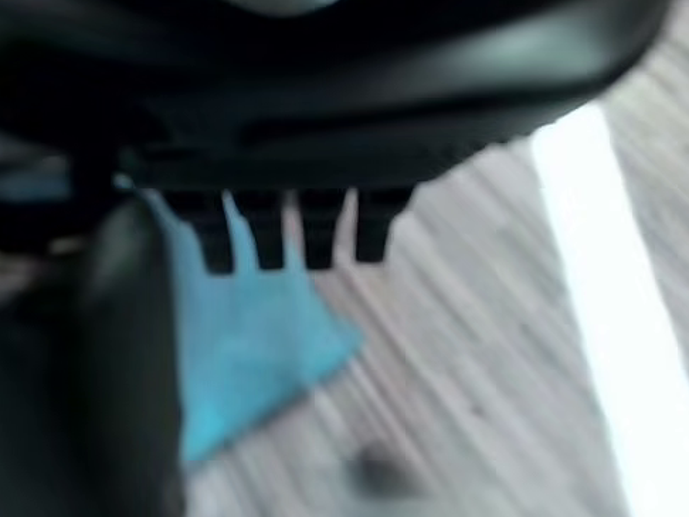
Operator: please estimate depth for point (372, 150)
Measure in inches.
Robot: about 2.7 in
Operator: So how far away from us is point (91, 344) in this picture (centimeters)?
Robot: about 7.1 cm
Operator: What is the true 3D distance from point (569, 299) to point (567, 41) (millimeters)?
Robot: about 651 mm
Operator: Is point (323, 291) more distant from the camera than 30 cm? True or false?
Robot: true
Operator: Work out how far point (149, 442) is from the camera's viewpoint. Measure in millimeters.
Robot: about 91 mm
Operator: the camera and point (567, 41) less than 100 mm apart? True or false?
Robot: true
